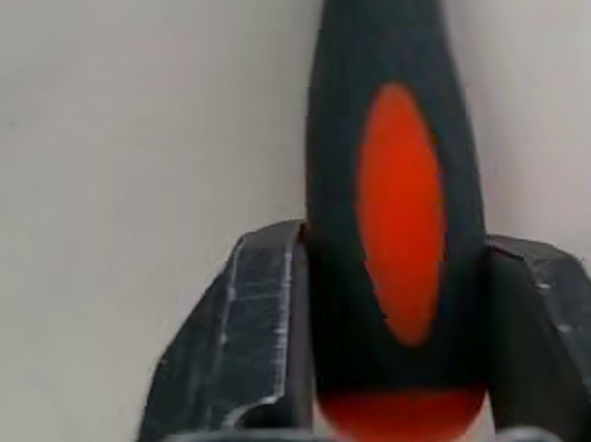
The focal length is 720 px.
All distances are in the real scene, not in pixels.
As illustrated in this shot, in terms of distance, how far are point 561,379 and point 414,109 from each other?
0.041 meters

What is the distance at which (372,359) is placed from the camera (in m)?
0.088

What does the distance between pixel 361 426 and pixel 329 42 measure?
0.052m

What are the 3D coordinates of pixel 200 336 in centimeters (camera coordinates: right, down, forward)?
(-0.9, 1.1, 7.0)

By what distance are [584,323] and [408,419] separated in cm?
2.7

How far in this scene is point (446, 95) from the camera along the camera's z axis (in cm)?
9.5

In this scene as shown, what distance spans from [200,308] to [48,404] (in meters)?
0.043

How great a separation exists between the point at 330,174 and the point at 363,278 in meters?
0.014

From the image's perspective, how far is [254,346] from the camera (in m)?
0.067

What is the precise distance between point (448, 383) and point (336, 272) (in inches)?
0.77

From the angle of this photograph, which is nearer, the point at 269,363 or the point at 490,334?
the point at 269,363

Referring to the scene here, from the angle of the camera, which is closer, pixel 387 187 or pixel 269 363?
pixel 269 363

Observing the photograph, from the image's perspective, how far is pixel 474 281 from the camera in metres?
0.090

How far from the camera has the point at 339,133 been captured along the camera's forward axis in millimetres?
94

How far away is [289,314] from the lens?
73 mm

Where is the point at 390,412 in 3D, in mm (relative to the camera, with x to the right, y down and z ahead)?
(12, 24, 88)

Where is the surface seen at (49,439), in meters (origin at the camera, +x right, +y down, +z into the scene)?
(-0.035, 0.031, 0.105)

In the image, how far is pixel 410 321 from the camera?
0.288 feet

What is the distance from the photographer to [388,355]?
88mm

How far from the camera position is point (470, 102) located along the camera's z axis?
10.5 centimetres
